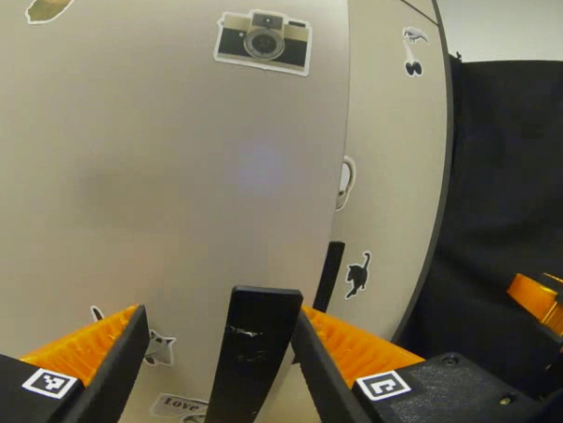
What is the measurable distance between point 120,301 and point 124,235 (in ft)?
0.14

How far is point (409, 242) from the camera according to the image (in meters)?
0.32

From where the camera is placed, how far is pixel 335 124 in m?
0.14

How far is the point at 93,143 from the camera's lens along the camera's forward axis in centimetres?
11.7

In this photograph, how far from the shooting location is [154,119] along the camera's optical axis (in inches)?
4.85

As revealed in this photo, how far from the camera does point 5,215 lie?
0.355 ft

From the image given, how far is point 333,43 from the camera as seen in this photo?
139mm

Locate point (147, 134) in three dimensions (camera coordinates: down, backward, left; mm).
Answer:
(-40, -123, 62)

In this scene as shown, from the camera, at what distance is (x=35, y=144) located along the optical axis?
0.11 meters

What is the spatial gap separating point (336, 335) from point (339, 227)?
147mm

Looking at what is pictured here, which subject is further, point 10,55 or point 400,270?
point 400,270

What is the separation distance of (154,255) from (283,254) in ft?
0.21

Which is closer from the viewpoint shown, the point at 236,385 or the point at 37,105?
the point at 37,105

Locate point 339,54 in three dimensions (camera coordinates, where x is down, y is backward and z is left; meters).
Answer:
(-0.095, -0.141, -0.036)

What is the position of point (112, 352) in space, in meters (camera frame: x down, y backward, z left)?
(0.064, -0.088, 0.060)

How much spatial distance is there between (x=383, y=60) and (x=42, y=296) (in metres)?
0.35

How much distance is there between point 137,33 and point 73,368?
174mm

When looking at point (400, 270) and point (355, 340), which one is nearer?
point (355, 340)

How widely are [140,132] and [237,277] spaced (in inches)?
3.66

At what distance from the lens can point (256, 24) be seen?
0.13m

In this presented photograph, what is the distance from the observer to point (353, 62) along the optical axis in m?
0.23
